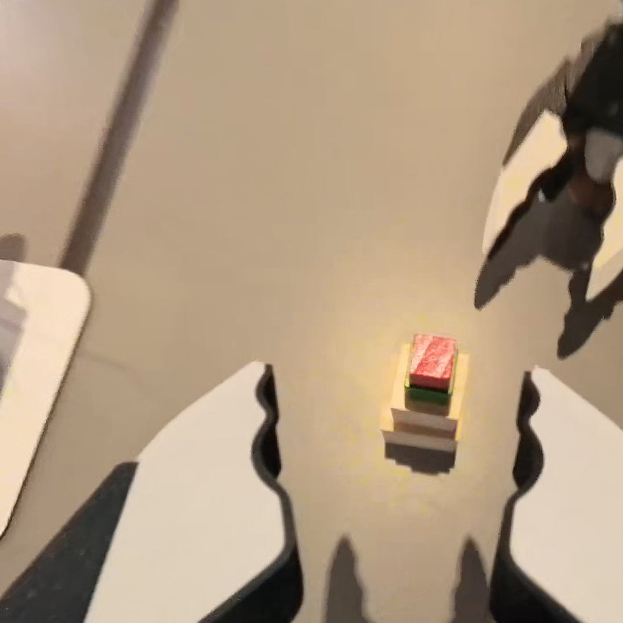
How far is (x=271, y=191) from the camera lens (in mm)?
440

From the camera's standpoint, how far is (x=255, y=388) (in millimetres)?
114

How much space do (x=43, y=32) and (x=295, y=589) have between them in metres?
0.617

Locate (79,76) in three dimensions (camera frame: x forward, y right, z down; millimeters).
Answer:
(530, -199, -203)

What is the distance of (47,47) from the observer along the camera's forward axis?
1.808 feet

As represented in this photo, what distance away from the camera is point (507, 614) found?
6.2cm

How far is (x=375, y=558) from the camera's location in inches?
11.65

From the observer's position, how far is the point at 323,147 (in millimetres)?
449

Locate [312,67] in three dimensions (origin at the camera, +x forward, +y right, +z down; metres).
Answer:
(0.487, 0.010, -0.214)

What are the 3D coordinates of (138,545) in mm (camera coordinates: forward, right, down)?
(73, -26, 37)

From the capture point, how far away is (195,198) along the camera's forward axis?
1.479 feet

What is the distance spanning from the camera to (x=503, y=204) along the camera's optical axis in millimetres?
304

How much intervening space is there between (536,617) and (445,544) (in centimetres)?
26.8

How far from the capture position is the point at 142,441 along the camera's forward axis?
36.8 centimetres

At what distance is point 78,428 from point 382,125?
353 mm

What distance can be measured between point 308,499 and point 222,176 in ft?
0.935
